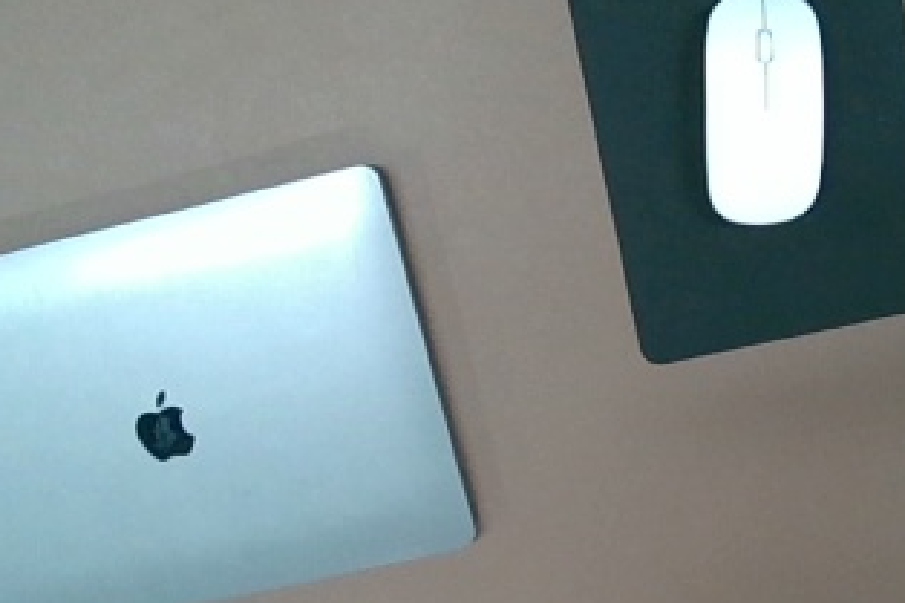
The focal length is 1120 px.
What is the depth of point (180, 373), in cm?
60.0
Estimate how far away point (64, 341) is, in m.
0.597
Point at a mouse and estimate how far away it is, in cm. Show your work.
Pixel: (762, 59)
Edges: (704, 108), (822, 108)
Apparent span = 822 - 704 = 118 px
Real span ~ 5.8 cm
Depth = focal length * real span / apparent span = 1120 * 5.8 / 118 = 55.1 cm
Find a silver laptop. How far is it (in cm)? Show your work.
Pixel: (180, 411)
Edges: (109, 228), (202, 600)
Apparent span = sqrt((202 - 109)**2 + (600 - 228)**2) = 383 px
Real span ~ 21.1 cm
Depth = focal length * real span / apparent span = 1120 * 21.1 / 383 = 61.7 cm
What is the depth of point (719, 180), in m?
0.556
